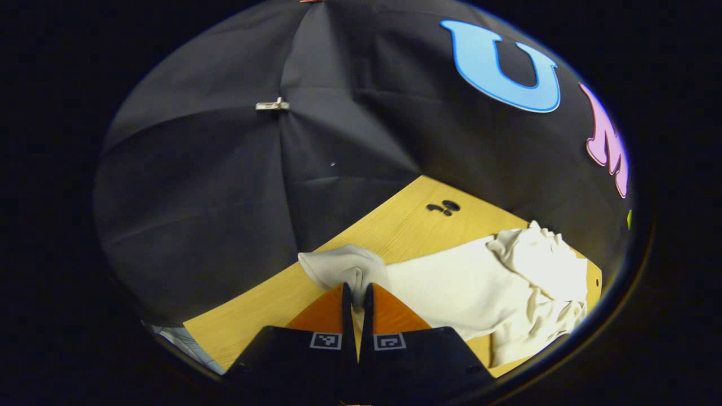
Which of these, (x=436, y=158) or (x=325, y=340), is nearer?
(x=325, y=340)

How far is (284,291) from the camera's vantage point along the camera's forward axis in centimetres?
20.1

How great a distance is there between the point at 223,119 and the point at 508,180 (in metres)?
0.811

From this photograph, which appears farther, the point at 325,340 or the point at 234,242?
the point at 234,242

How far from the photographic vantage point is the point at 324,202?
61.7 cm

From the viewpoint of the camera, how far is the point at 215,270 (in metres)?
0.444

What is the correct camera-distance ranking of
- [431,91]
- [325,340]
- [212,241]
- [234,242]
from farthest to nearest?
[234,242]
[212,241]
[431,91]
[325,340]

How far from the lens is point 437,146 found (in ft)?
1.543

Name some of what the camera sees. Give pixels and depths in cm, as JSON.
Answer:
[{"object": "wooden desk", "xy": [406, 220], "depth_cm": 37.3}, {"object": "white garment", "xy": [479, 287], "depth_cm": 21.1}, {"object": "small pale clip", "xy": [272, 105], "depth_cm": 40.4}]

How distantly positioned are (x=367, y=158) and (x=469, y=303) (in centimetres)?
52.8

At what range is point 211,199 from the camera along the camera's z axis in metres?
0.390

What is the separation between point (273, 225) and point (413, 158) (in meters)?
0.546

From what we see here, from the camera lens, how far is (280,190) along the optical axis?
55.4 centimetres

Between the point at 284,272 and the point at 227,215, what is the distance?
0.378m

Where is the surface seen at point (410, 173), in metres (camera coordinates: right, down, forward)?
(0.173, -0.128, 0.592)

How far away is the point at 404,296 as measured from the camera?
209 mm

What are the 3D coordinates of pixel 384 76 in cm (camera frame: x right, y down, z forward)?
(7.1, -43.1, 39.1)

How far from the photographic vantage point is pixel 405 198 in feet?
1.492
